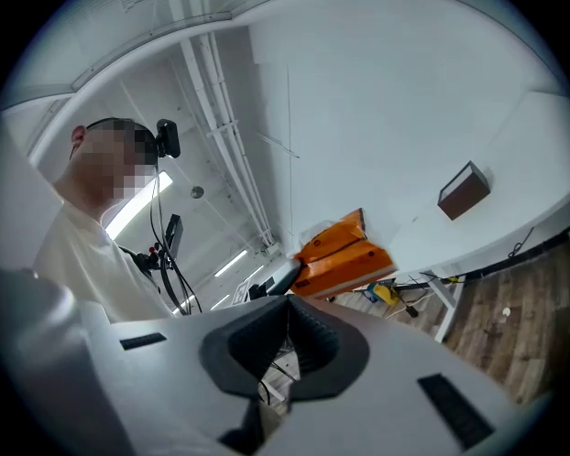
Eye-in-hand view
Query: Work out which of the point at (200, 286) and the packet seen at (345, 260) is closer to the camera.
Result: The packet seen at (345, 260)
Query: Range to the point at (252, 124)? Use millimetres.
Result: 1747 mm
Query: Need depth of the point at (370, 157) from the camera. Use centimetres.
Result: 90.3 cm
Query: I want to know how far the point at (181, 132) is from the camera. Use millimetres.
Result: 1631 mm
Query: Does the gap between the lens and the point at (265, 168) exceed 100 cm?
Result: Yes
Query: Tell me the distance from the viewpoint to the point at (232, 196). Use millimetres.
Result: 3479 mm
